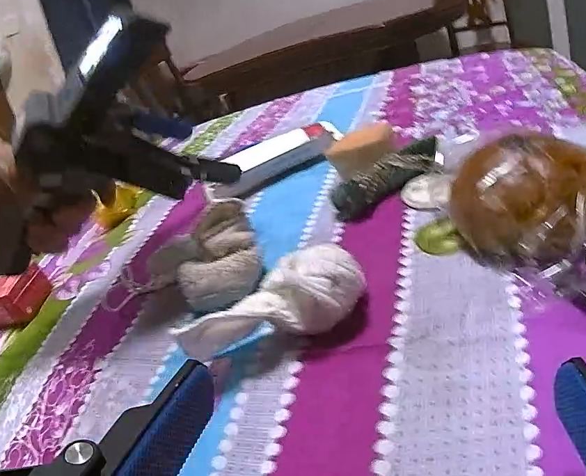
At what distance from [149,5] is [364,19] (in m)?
1.732

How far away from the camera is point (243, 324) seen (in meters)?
0.178

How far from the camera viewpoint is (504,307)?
15.7 cm

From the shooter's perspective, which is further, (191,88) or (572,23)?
(572,23)

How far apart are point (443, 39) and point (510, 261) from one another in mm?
2209

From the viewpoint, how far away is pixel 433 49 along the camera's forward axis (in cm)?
204.4

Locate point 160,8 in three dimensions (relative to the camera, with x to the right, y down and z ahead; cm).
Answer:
(-90.0, -140.9, 233.2)

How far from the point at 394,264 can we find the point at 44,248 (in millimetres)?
221

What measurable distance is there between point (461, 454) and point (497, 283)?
0.271 ft

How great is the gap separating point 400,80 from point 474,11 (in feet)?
6.011

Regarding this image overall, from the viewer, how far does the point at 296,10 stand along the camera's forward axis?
215.3 centimetres

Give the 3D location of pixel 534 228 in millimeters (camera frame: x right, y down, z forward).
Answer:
(105, -4, 167)

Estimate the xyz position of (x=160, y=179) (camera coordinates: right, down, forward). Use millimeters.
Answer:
(-76, -33, 235)

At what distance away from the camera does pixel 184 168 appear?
0.788 ft

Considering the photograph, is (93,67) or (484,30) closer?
(93,67)

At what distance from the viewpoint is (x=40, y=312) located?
13.10 inches

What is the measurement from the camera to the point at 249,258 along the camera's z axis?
23.4cm

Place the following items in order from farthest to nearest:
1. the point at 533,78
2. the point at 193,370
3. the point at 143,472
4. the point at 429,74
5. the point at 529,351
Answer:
the point at 429,74
the point at 533,78
the point at 529,351
the point at 193,370
the point at 143,472

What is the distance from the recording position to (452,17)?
121.1 cm

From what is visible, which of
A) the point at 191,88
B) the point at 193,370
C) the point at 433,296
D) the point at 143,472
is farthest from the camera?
the point at 191,88

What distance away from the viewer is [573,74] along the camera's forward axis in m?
0.355

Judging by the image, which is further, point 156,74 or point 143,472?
point 156,74

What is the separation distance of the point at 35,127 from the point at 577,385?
25.3 centimetres
